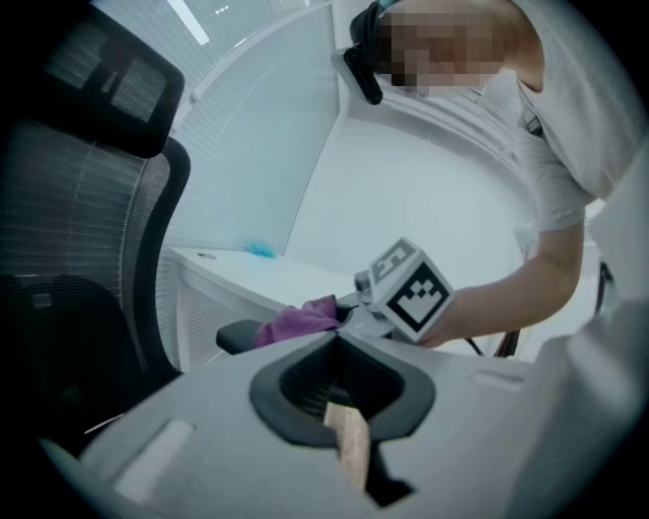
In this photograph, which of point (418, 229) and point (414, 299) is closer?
point (414, 299)

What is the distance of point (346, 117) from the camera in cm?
158.2

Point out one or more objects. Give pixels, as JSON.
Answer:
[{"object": "armrest", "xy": [235, 338]}]

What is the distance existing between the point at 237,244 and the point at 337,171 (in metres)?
1.280

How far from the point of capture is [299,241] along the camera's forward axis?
4.757 ft

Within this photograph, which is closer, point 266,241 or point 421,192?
point 266,241

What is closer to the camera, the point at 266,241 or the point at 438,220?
the point at 266,241

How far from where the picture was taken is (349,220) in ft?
4.809

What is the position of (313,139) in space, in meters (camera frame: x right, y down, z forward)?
(-0.139, -1.017, 1.142)

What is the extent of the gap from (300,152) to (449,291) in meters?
1.290

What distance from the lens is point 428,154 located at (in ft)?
4.973

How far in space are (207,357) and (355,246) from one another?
148.3 cm

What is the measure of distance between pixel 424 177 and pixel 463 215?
0.649 meters

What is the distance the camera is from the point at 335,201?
1.487m

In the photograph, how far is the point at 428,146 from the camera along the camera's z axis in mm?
1528

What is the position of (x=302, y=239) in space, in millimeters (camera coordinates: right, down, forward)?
(-261, -155, 1453)

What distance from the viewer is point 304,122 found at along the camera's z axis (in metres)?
0.897

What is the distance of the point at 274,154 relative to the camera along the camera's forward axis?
2.531ft
